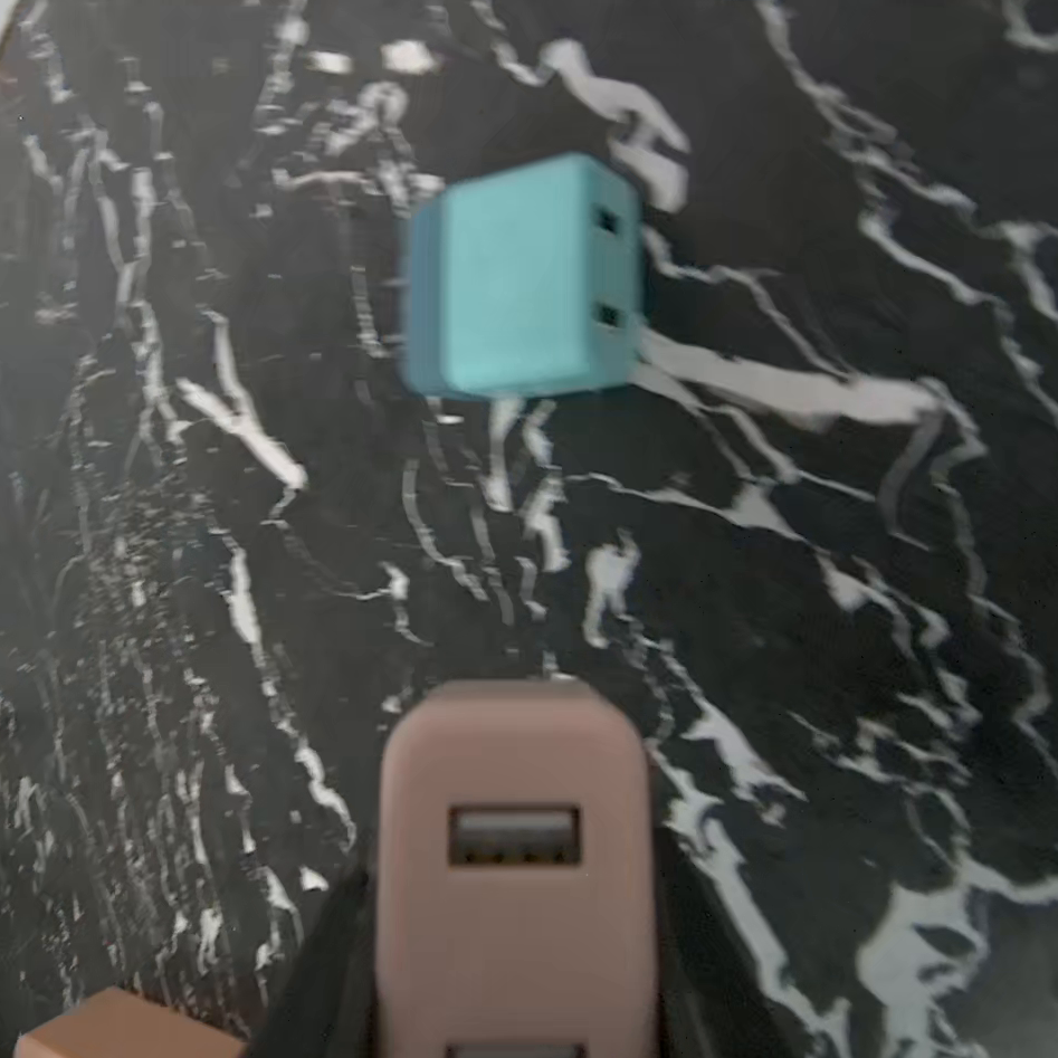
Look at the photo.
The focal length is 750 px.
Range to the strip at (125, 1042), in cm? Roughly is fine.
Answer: 24 centimetres.
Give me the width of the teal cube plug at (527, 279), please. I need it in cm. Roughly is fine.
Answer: 5 centimetres.
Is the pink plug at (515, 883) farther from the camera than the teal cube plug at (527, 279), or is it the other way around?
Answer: The teal cube plug.
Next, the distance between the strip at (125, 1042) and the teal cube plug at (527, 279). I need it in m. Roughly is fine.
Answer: 0.26 metres.
